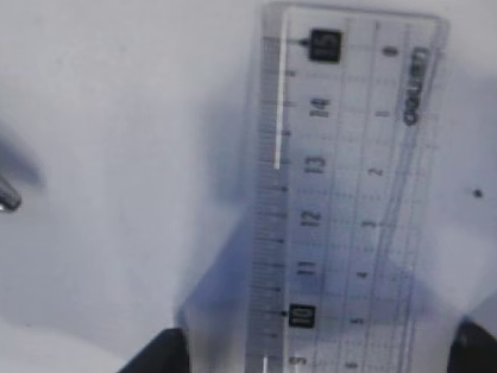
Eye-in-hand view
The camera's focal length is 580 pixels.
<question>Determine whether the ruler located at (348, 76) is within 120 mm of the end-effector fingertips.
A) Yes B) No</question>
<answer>A) Yes</answer>
